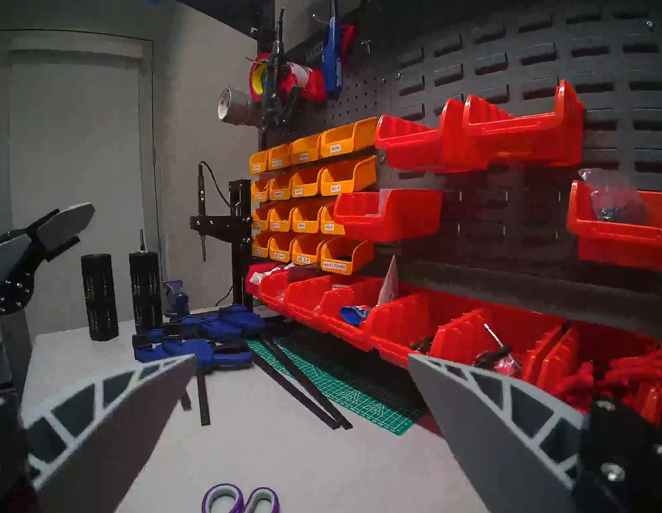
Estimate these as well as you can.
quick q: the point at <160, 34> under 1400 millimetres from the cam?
no
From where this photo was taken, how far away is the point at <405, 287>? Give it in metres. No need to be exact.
0.58
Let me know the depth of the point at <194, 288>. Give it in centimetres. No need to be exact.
190
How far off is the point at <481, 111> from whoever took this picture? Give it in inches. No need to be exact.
14
